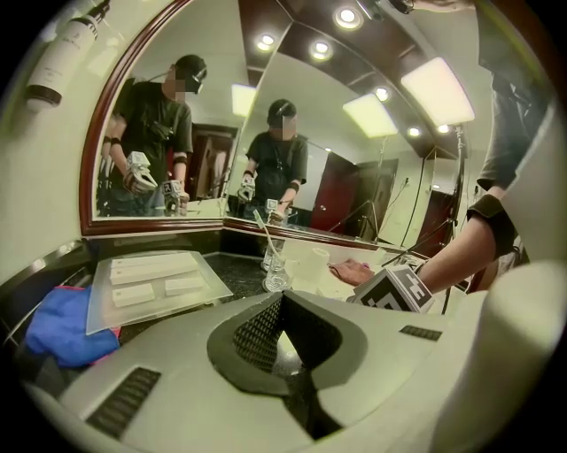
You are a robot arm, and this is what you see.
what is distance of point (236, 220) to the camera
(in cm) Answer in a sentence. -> The range from the camera to point (236, 220) is 44.2 centimeters.
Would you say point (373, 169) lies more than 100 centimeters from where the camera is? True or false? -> true
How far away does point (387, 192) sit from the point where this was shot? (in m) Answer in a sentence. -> The camera sees point (387, 192) at a depth of 1.492 meters.
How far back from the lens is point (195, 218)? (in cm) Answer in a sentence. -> Point (195, 218) sits 34.5 centimeters from the camera.
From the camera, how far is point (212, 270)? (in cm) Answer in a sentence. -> Along the camera's viewing axis, point (212, 270) is 30.2 centimeters out.
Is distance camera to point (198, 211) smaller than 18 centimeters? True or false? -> false
